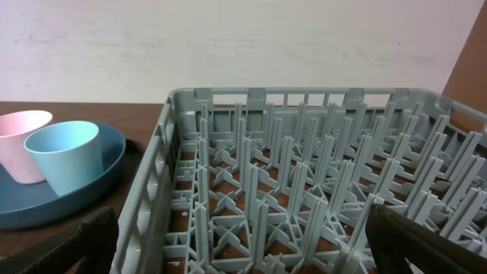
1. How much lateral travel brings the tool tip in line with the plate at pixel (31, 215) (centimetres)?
left by 22.1
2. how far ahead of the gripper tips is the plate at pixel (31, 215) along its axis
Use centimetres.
12.6
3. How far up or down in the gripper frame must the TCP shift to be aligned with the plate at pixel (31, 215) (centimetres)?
down by 11.2
